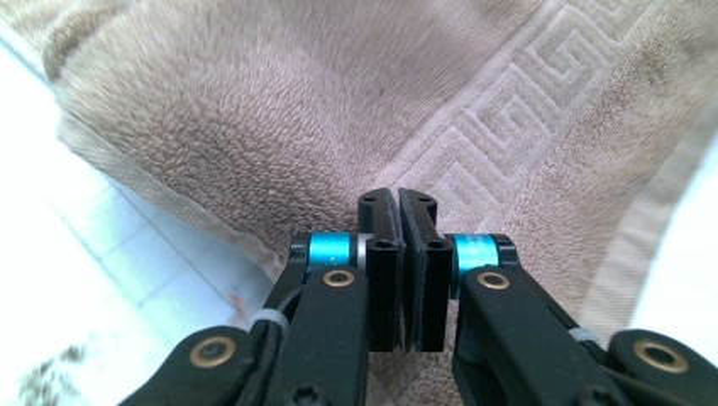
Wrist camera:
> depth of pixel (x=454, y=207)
143 millimetres
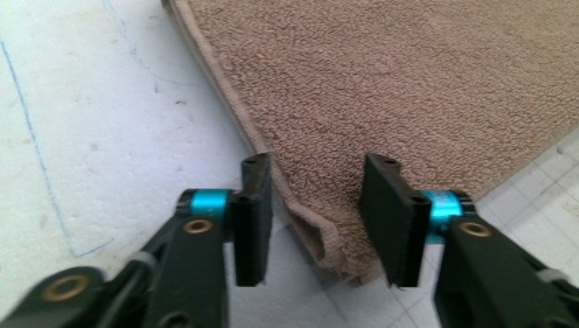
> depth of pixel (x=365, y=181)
94 millimetres
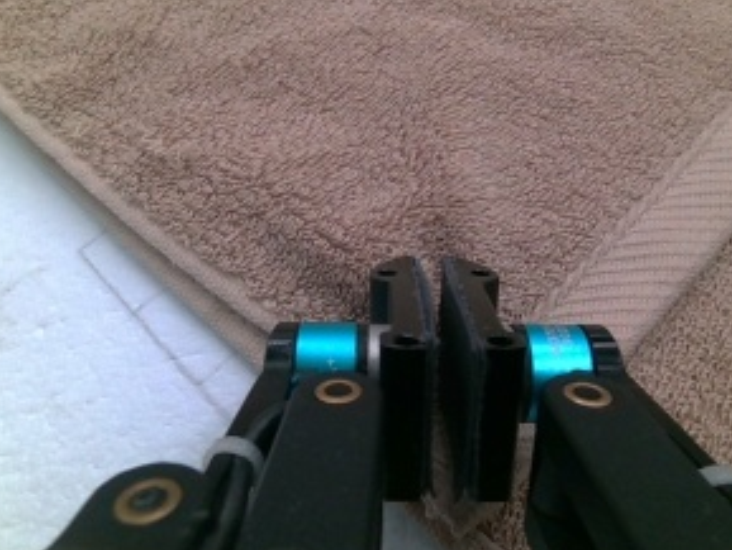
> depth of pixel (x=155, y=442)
109 millimetres
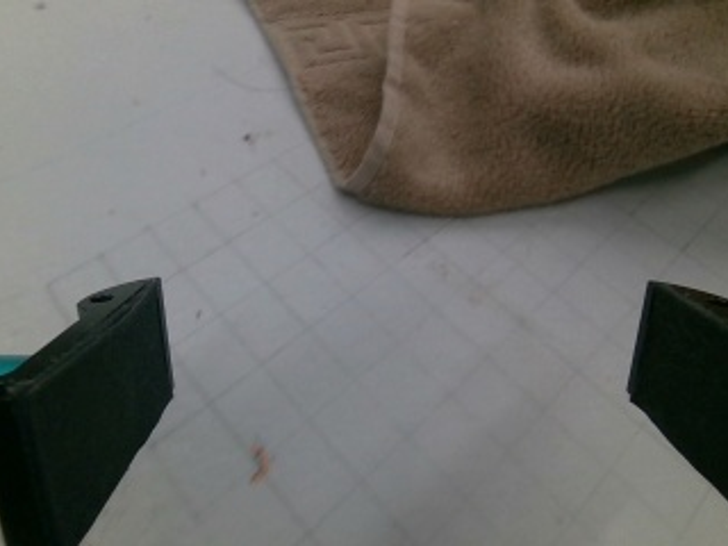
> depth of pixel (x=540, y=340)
174 millimetres
